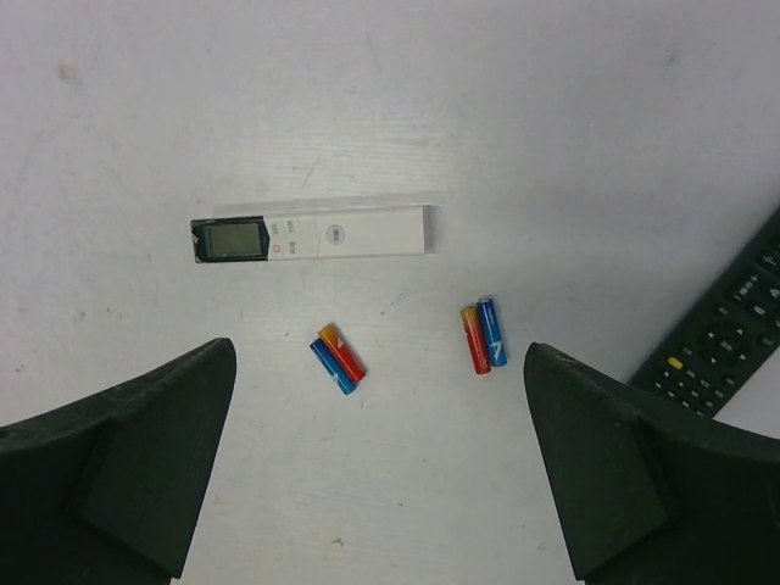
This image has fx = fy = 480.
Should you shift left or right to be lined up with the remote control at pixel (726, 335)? right
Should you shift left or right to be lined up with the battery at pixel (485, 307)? right
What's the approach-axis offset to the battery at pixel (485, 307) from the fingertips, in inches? 4.0 inches
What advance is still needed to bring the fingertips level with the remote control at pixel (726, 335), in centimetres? 6.9 centimetres
